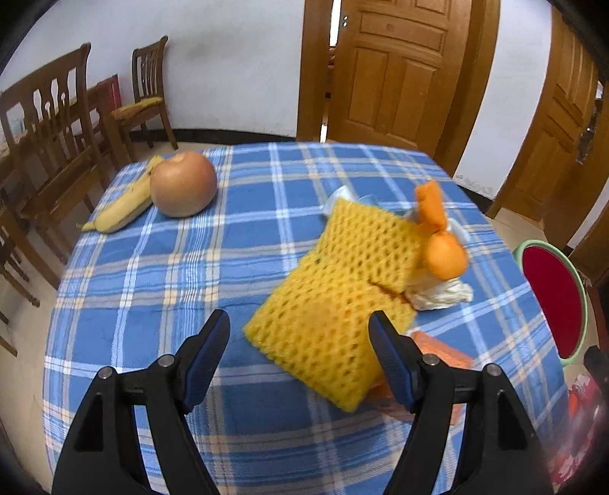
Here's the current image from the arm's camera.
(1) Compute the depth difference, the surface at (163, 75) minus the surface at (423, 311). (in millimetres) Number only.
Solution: 923
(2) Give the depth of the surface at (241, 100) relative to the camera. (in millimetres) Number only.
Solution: 1202
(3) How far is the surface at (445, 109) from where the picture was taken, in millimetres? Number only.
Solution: 1013
